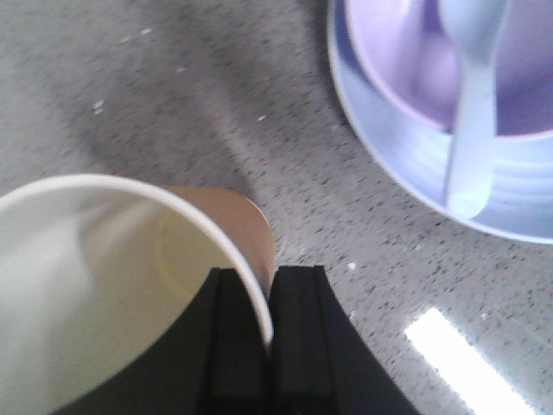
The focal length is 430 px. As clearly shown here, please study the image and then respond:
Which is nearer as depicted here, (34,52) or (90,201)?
(90,201)

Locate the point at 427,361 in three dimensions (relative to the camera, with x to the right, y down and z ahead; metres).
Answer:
(0.093, 0.100, 0.249)

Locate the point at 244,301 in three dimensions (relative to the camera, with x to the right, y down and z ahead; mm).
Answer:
(-5, 24, 93)

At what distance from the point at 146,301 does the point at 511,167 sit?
0.198 metres

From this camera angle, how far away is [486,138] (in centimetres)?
17.5

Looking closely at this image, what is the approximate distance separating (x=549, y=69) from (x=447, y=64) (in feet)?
0.160

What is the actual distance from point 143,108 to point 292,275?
0.206 meters

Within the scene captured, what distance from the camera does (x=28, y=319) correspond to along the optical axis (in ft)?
0.413

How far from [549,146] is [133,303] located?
0.224 metres

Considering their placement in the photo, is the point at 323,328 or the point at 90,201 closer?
the point at 323,328

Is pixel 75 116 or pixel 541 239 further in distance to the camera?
pixel 75 116

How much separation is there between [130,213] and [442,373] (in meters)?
0.202

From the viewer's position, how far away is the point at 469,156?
175mm

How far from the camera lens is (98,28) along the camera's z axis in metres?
0.282

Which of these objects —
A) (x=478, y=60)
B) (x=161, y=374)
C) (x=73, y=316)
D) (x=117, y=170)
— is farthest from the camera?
(x=117, y=170)

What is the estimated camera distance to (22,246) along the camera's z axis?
0.115m

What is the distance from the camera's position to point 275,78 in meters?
0.260

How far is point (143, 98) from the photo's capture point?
10.88 inches

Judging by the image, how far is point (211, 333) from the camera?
79mm

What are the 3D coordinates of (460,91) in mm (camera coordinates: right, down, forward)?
(83, -42, 184)

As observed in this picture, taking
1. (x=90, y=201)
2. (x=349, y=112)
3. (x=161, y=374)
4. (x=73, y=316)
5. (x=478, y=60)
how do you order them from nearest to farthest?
(x=161, y=374)
(x=90, y=201)
(x=73, y=316)
(x=478, y=60)
(x=349, y=112)

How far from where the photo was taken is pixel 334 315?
9.0 cm

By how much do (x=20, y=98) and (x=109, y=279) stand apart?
0.196m
